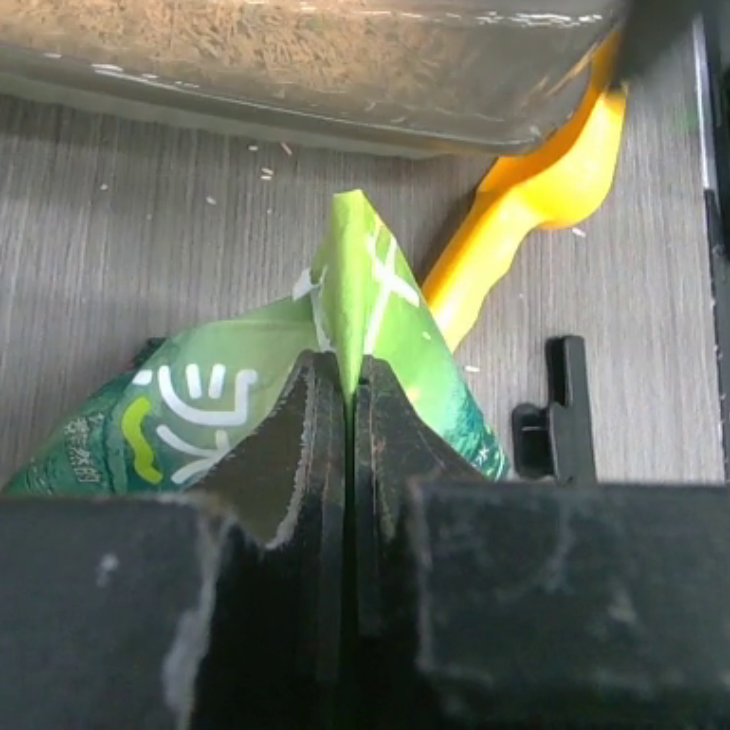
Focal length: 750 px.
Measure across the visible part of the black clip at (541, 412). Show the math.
Real span ~ 3.9 cm
Edge pixels: (512, 415), (590, 409)
Span in the image = sqrt((590 - 512)**2 + (415 - 409)**2) = 78 px
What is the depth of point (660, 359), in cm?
39.8
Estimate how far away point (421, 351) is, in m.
0.167
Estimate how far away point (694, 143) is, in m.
0.446
